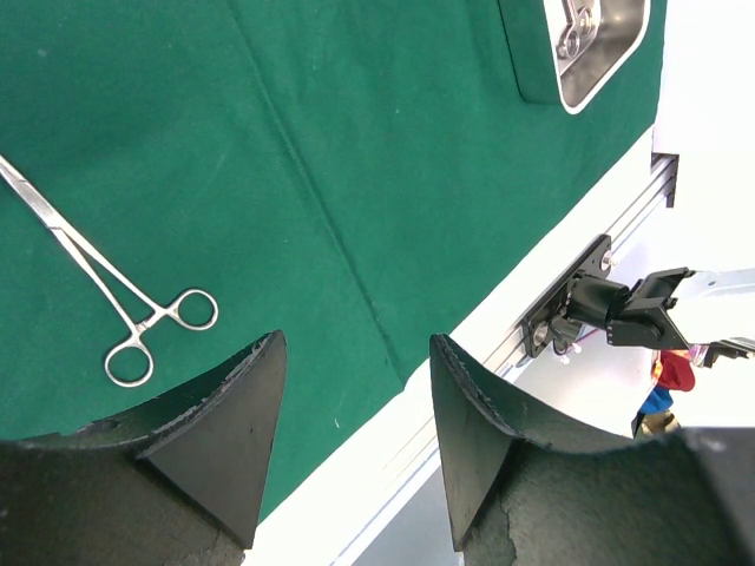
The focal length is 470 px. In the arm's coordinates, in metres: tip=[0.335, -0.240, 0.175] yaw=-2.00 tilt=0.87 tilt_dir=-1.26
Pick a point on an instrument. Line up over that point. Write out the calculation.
Instrument: at (72, 241)
Where the gripper would land: (187, 246)
Offset right in the image ~ -0.055 m
Offset up in the image ~ 0.012 m
Image right, in the arm's axes = (cos(yaw), sin(yaw)) = (cos(-2.00), sin(-2.00)) = (-0.416, -0.909)
Image up, in the arm's axes = (-sin(yaw), cos(yaw)) = (0.909, -0.416)
Move = offset right * image right + offset up * image up = -0.055 * (-0.416, -0.909) + 0.012 * (0.909, -0.416) = (0.034, 0.045) m
Target = tip + move = (0.335, -0.240) + (0.034, 0.045) = (0.369, -0.195) m
Distance to move = sqrt(0.034**2 + 0.045**2) = 0.056 m
Already lined up (within 0.02 m)? 0.056 >= 0.02, so no
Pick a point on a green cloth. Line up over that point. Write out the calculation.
Green cloth: at (334, 165)
Where the gripper would land: (187, 246)
Offset right in the image ~ 0.102 m
Offset up in the image ~ 0.039 m
Image right, in the arm's axes = (cos(yaw), sin(yaw)) = (cos(-2.00), sin(-2.00)) = (-0.416, -0.909)
Image up, in the arm's axes = (-sin(yaw), cos(yaw)) = (0.909, -0.416)
Move = offset right * image right + offset up * image up = 0.102 * (-0.416, -0.909) + 0.039 * (0.909, -0.416) = (-0.007, -0.109) m
Target = tip + move = (0.335, -0.240) + (-0.007, -0.109) = (0.328, -0.349) m
Distance to move = sqrt((-0.007)**2 + (-0.109)**2) = 0.109 m
Already lined up (within 0.02 m)? 0.109 >= 0.02, so no
